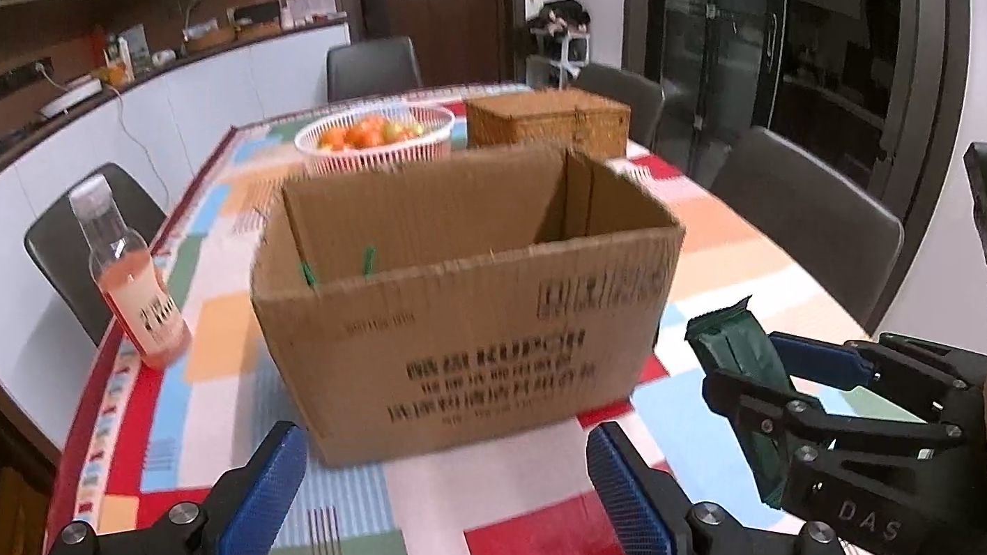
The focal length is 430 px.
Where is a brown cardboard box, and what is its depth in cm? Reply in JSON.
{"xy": [511, 303], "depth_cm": 20.9}
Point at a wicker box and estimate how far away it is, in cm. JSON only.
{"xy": [576, 118], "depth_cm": 59.2}
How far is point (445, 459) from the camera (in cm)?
28.4
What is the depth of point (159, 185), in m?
1.406
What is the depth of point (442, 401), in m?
0.247
